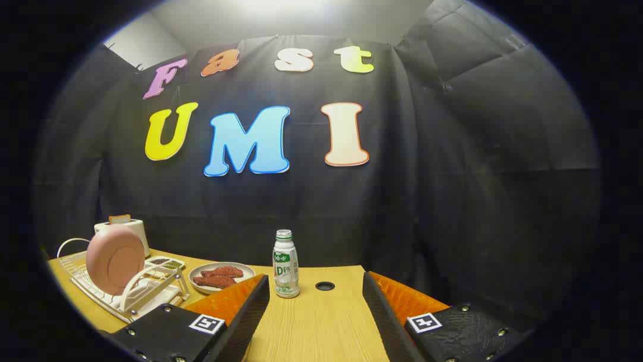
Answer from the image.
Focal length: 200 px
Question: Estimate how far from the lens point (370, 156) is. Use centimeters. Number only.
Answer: 69.9

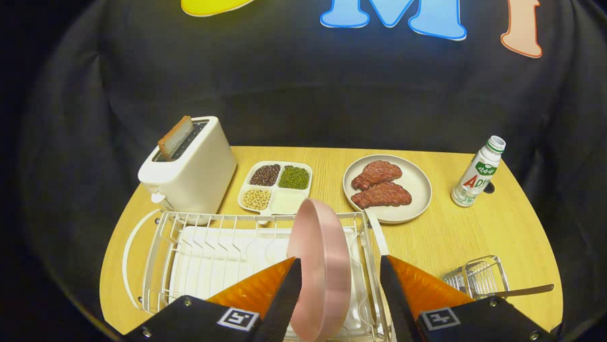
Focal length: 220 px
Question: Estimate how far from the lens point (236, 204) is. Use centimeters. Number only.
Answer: 48.1

